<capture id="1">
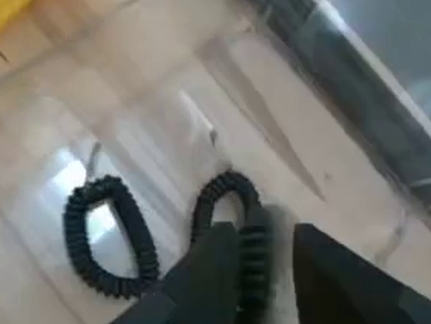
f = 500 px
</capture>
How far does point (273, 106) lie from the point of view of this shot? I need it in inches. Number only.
10.6
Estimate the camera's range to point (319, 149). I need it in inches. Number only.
10.6
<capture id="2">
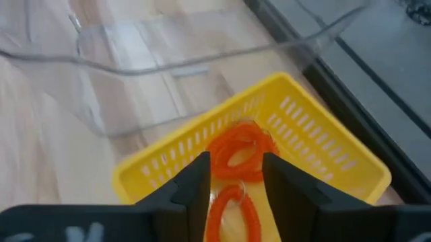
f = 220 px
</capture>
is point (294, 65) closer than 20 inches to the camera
yep
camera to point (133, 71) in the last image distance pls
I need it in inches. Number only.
9.1
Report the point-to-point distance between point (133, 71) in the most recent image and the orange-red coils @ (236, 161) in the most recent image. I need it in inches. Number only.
5.6
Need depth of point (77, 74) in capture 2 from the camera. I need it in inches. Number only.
8.7
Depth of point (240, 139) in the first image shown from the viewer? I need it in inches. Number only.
10.2
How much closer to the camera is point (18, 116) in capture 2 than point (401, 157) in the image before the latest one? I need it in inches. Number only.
3.5
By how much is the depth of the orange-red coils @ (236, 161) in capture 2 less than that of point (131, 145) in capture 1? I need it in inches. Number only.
2.0
